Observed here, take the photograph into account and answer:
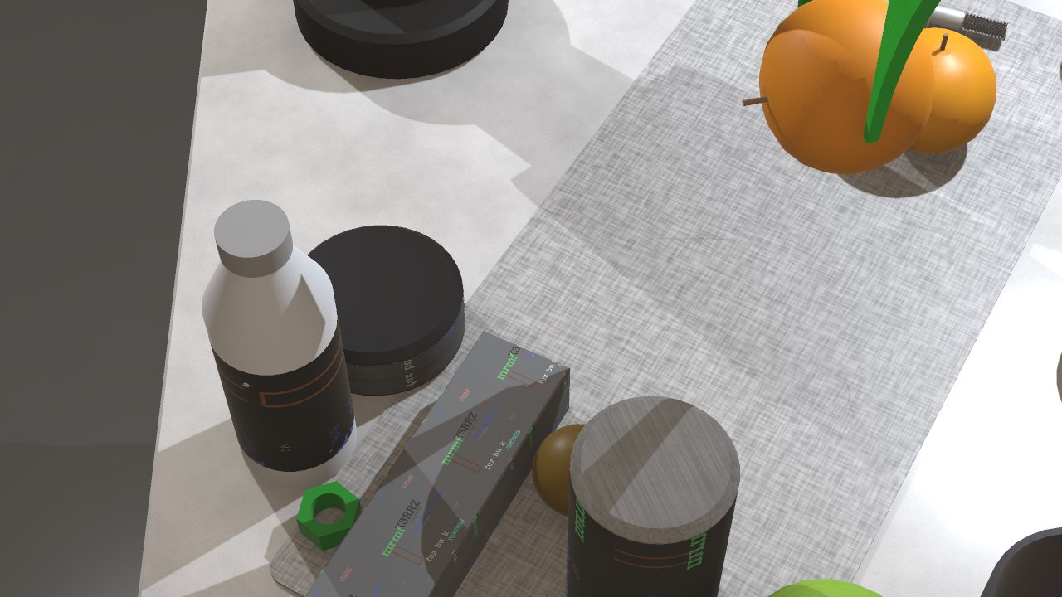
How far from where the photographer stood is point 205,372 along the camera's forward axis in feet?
2.617

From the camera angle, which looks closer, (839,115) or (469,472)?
(839,115)

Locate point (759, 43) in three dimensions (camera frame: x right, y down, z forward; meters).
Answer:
(0.132, -0.147, 0.931)

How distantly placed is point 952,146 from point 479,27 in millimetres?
268

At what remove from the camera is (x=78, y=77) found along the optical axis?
7.035 feet

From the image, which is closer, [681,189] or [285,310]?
[285,310]

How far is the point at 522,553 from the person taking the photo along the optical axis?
73.5 cm

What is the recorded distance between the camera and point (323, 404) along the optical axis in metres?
0.713

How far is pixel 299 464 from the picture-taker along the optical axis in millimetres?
740

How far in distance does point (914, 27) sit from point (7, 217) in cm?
162.5

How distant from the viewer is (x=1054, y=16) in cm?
94.6

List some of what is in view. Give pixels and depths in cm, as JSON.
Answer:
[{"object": "bolt", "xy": [967, 21], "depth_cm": 92.3}, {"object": "can", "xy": [650, 502], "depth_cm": 61.2}]

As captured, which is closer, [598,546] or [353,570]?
[598,546]

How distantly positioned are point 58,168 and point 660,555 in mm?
1596

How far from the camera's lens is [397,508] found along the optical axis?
708 millimetres

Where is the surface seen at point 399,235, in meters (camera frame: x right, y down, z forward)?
(-0.065, -0.031, 0.802)

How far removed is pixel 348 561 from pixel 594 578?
0.371 feet

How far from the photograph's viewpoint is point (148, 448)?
1799 millimetres
